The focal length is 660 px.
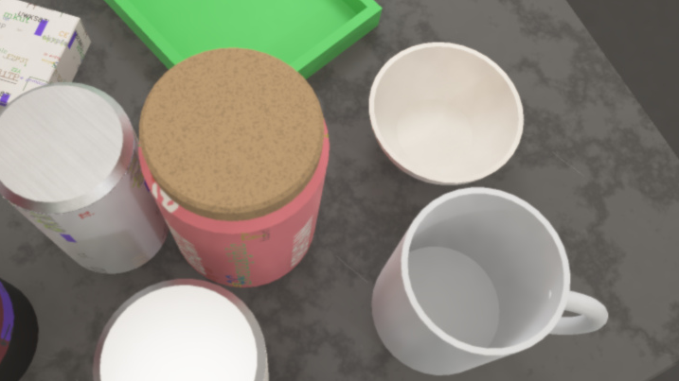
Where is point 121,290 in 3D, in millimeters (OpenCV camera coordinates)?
(-132, 61, 398)

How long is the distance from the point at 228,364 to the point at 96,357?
5.7cm

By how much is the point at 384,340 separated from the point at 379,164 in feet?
0.387

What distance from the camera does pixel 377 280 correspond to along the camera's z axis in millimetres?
409

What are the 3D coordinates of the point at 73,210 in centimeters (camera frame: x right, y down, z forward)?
(-11.8, 0.9, 29.2)

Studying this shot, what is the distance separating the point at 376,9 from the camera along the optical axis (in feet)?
1.519

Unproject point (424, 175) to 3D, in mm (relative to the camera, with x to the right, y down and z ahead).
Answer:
(52, -9, 402)

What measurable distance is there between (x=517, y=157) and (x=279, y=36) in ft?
0.610

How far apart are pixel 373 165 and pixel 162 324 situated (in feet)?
0.657

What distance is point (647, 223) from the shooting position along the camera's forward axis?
1.465 feet

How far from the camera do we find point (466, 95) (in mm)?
456

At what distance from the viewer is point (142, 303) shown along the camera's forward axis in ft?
0.947

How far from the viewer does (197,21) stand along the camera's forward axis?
0.466 m

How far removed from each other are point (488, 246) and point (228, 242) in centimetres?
16.3

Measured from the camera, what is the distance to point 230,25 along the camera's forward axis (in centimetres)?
46.8

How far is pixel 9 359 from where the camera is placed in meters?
0.350

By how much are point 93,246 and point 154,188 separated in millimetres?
69

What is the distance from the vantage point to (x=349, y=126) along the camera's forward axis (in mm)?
452
